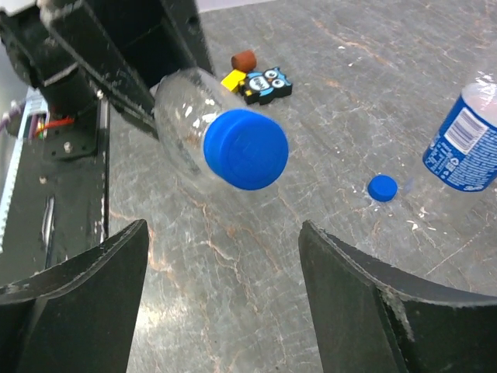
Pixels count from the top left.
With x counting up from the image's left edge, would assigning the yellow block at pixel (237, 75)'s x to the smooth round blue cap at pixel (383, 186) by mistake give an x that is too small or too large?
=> Too small
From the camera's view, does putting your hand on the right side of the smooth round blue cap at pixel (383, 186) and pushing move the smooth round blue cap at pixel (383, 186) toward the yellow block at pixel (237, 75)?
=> Yes
